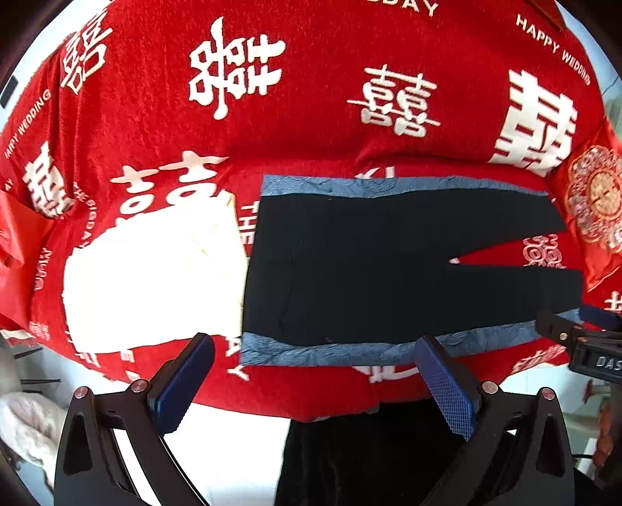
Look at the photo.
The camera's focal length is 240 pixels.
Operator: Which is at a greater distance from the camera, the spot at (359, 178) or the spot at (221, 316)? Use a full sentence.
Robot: Of the spot at (359, 178) and the spot at (221, 316), the one sitting further away is the spot at (359, 178).
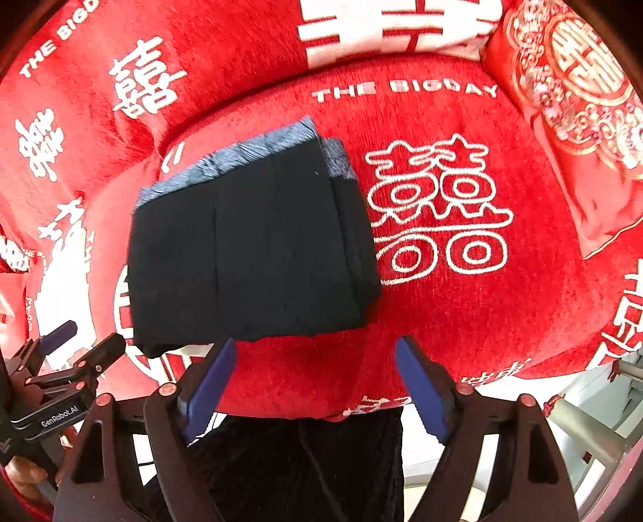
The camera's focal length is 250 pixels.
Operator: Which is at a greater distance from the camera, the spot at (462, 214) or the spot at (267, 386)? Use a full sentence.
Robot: Of the spot at (462, 214) and the spot at (267, 386), the one sitting further away is the spot at (267, 386).
